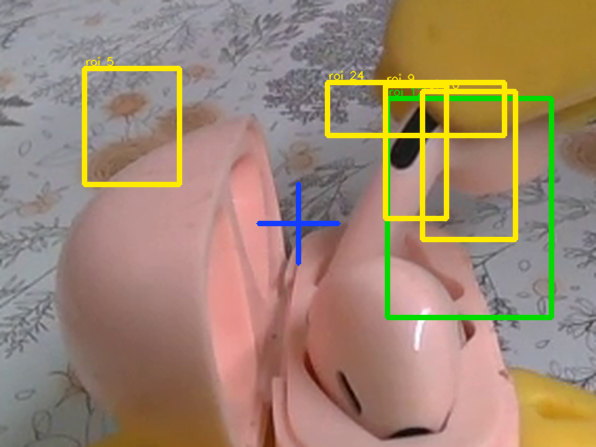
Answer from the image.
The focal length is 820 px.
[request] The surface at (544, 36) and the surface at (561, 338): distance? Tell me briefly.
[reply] It comes to 23.8 cm.
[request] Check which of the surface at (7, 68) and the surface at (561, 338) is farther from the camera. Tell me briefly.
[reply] The surface at (7, 68) is farther.
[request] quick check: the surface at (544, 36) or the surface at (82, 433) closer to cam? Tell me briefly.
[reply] It's the surface at (544, 36).
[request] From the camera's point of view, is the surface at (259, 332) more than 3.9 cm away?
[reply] yes
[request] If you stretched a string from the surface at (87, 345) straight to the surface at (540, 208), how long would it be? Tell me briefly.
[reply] About 30.6 cm, straight-line.
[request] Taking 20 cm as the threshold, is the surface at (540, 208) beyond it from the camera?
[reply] yes
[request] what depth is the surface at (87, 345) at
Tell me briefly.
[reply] About 6.5 cm.
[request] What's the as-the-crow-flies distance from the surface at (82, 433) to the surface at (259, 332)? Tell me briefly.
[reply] Somewhere around 22.0 cm.
